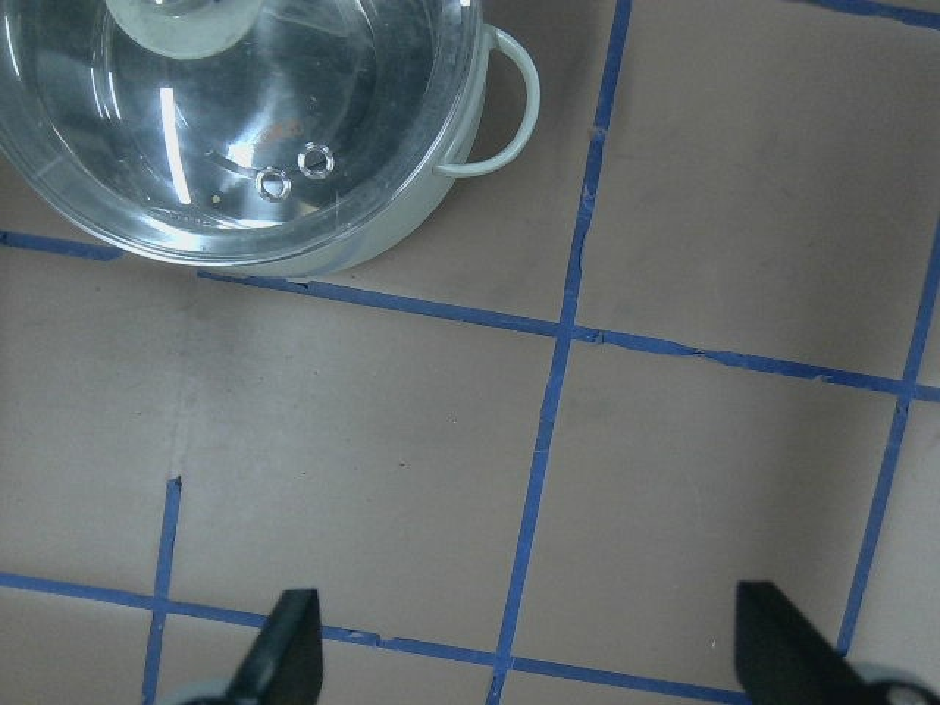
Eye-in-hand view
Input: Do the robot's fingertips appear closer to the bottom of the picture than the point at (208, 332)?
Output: Yes.
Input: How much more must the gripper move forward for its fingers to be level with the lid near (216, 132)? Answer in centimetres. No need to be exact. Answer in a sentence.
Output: In the gripper's forward direction, the gap from the tips to the lid near (216, 132) measures 24 centimeters.
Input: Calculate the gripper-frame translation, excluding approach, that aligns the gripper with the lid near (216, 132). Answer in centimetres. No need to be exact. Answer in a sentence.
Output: To face the lid near (216, 132) head-on, the hand should translate 16 centimeters left and 16 centimeters up.
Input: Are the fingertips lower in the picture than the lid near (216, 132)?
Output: Yes.
